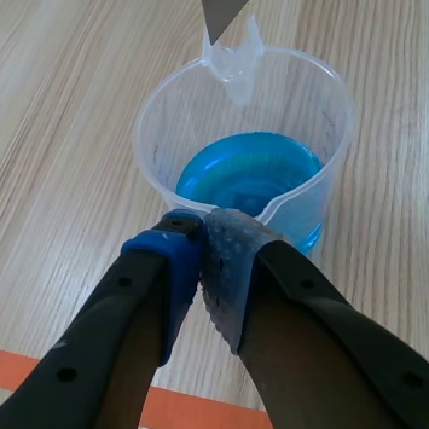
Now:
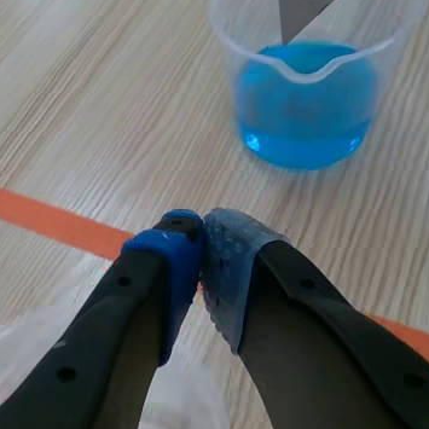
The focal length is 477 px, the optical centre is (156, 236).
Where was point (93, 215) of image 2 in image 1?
hidden
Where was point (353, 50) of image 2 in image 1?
[292, 140]
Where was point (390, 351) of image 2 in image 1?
on the gripper
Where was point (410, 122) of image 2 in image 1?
[364, 198]
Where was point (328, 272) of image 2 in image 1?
hidden
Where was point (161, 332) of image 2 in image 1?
on the gripper
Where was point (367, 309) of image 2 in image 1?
hidden
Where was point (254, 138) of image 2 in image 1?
hidden
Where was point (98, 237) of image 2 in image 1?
hidden
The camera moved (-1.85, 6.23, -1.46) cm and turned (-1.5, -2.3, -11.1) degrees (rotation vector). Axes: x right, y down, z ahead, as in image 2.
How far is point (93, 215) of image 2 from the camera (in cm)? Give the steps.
Same point in image 1: hidden, so can't triangulate
Depth by eye ≈ 28.2 cm
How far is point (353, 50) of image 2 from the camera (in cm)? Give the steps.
Same point in image 1: (292, 140)
Lens distortion: small
Without the rotation = (292, 140) rotated by (1.5, 2.3, 11.1) degrees = (331, 156)
Parallax in y = 156 − 50 = 106 px
Pixels from centre = 156 − 236 = -80 px
Depth = (focal length × move down − pixels from centre × move ahead) / parallax = (477 × 6.23 − (-80) × (-1.46)) / 106 = (2971.71 − 116.8) / 106 = 2854.91 / 106 = 26.9 cm
